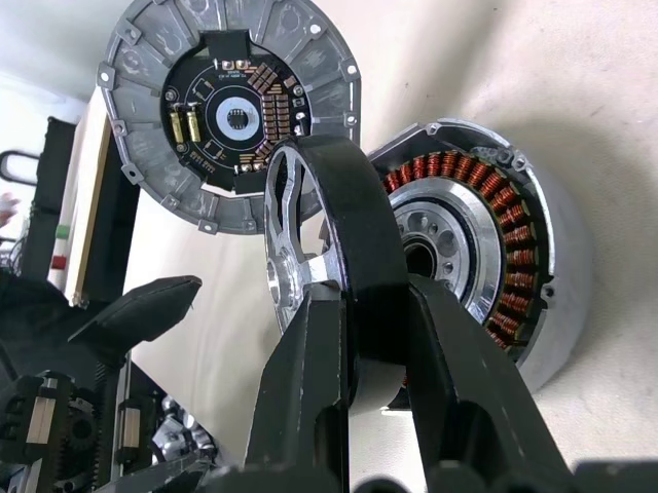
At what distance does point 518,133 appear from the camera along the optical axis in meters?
0.145

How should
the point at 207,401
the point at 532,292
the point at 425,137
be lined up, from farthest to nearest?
the point at 207,401 > the point at 425,137 > the point at 532,292

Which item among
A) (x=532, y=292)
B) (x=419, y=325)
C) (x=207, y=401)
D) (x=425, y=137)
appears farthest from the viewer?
(x=207, y=401)

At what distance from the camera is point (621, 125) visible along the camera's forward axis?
117 mm

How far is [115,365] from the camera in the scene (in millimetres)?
185

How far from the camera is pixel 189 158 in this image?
5.53 inches

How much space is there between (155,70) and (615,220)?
5.79 inches

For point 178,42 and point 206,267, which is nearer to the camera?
point 178,42

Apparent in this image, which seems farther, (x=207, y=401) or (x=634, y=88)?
(x=207, y=401)

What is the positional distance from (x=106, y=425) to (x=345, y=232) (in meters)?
0.157

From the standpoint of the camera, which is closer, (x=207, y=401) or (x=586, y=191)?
(x=586, y=191)

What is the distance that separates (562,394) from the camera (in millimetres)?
120

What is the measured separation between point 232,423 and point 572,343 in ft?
0.719

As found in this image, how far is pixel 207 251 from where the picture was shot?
1.136 ft

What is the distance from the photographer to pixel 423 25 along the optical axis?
0.190 metres

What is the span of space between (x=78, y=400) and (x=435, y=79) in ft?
0.685

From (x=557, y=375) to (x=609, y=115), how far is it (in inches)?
3.18

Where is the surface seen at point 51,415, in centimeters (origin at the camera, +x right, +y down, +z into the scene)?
(-10.7, 6.6, 15.4)

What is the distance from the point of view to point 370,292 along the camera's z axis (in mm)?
81

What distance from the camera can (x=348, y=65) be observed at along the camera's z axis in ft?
0.437

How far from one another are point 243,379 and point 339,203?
216mm

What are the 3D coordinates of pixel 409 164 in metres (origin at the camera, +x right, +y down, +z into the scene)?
(0.030, -0.030, 0.145)

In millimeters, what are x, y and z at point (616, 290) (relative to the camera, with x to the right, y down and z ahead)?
(83, 12, 113)
